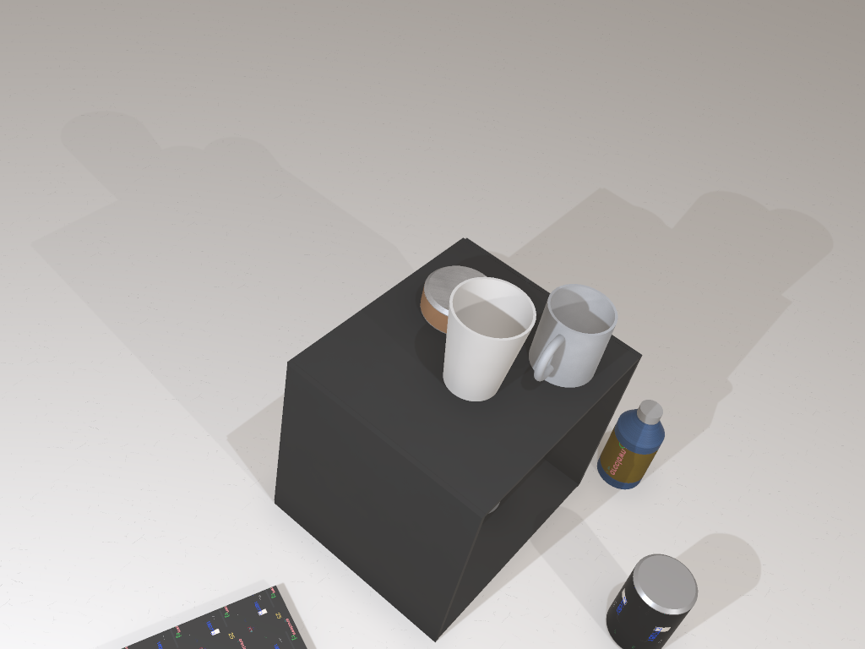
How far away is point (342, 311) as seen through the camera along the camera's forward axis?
143.1 cm

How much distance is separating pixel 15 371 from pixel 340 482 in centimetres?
49.5

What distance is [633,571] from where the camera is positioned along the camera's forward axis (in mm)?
1082

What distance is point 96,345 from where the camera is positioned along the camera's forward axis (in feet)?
4.296

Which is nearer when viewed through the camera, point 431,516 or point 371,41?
point 431,516

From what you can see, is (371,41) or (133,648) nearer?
(133,648)

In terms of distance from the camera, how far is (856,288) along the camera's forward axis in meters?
1.676

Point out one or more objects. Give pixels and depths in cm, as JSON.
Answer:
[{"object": "bottle", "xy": [632, 445], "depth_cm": 123.0}, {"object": "mug", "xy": [567, 346], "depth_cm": 100.6}]

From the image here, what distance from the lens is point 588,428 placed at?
1.212 m

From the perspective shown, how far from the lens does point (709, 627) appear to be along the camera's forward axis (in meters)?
1.172

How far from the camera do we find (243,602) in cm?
107.8

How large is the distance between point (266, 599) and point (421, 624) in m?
0.176

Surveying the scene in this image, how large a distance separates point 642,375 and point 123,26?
3.856 feet

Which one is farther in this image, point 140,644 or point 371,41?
point 371,41

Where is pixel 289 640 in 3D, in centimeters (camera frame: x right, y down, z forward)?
(-15.5, 34.3, 105.7)

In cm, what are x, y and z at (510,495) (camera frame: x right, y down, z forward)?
(10.0, 21.9, 124.8)

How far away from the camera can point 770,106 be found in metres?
2.058

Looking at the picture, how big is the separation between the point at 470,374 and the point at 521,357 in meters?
0.111
